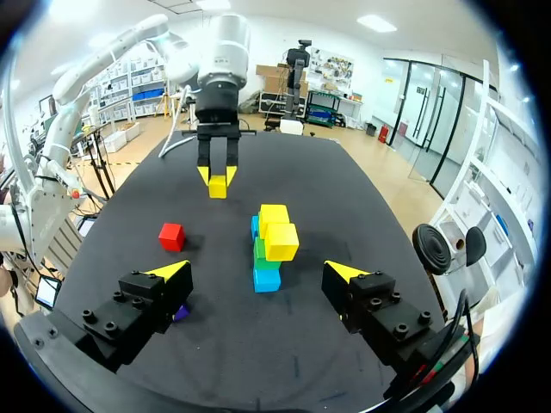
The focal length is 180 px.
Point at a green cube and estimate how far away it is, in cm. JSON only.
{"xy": [261, 264], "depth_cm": 20.4}
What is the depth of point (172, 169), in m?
0.416
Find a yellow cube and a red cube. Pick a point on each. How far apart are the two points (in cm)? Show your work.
Yellow cube: at (281, 237), depth ≈ 18.1 cm
Red cube: at (173, 236), depth ≈ 23.5 cm
Gap in the image plane ≈ 14.8 cm
Depth gap = 23.5 - 18.1 = 5.4 cm
Straight-line distance = √(gap in the image plane² + depth gap²) = √(14.8² + 5.4²) = 15.8 cm
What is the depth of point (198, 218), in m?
0.307
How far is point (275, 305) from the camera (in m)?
0.204
